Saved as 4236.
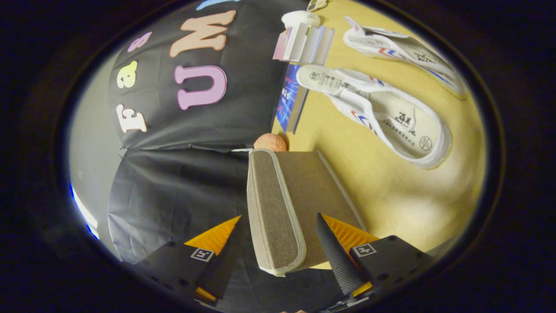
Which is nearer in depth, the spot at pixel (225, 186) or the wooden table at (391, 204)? The wooden table at (391, 204) is closer.
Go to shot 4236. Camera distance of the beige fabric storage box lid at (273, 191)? It's 0.229 m away.
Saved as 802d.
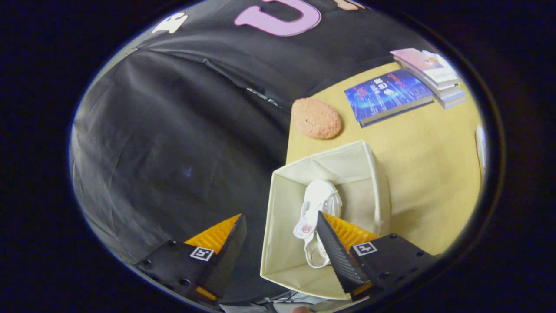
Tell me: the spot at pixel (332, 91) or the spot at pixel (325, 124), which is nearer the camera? Closer: the spot at pixel (325, 124)
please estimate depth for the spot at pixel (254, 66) Close to 0.518 m.
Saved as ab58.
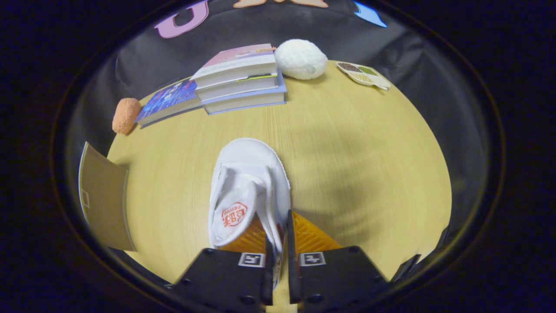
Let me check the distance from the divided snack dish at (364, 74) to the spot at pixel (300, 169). 0.421 m
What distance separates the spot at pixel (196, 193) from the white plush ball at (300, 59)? I'd say 0.350 m.
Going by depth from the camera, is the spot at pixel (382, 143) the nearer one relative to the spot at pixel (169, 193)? No.
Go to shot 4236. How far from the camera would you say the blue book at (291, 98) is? I'd say 0.424 m.
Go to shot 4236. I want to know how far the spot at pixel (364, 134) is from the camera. Looks like 0.216 m.
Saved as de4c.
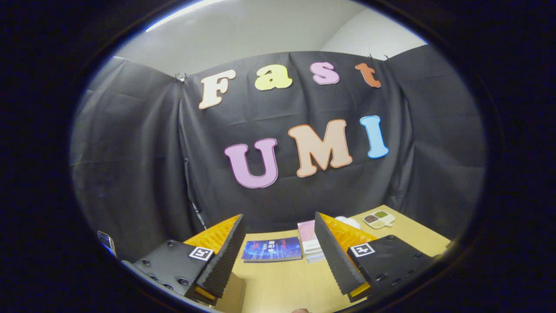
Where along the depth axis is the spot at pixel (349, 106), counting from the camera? Its depth is about 0.792 m.
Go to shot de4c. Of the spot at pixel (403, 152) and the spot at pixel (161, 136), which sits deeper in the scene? The spot at pixel (403, 152), by depth.
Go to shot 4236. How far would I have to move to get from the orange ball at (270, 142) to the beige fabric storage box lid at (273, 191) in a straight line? Close to 0.358 m.
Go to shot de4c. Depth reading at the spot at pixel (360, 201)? 0.800 m.
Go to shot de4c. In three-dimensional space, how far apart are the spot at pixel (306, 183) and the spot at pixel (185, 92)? The distance is about 1.173 m.
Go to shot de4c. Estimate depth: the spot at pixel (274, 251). I'd estimate 0.499 m.
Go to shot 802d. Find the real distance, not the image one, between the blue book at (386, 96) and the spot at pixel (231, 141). Somewhere around 0.585 m.
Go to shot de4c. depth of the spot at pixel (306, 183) 0.819 m.
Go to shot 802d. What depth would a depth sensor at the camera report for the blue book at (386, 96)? 0.268 m or so.
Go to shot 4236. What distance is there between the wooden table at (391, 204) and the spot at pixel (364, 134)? roughly 0.142 m
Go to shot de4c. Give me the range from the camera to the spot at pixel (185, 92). 0.799 m, roughly.
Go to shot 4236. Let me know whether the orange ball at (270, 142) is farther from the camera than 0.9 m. No.
